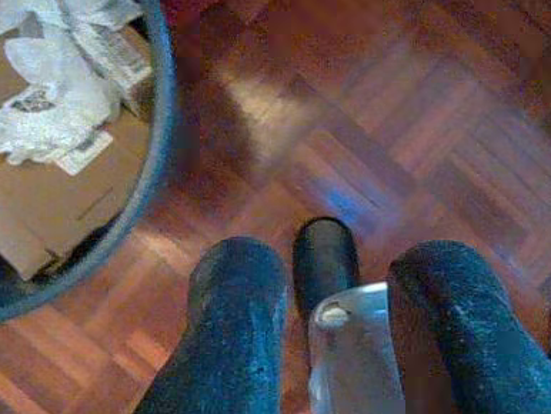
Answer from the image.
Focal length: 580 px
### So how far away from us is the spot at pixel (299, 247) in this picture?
I'd say 59.8 cm.

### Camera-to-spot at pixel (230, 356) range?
Estimated at 6.6 cm.

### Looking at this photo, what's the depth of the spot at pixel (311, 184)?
Depth: 61.3 cm.

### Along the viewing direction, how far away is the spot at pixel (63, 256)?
I'd say 47.8 cm.

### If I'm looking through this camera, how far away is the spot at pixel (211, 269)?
Close to 9.0 cm.

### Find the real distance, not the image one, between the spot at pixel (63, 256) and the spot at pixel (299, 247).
I get 23.3 cm.

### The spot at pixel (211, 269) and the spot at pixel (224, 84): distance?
~54.0 cm

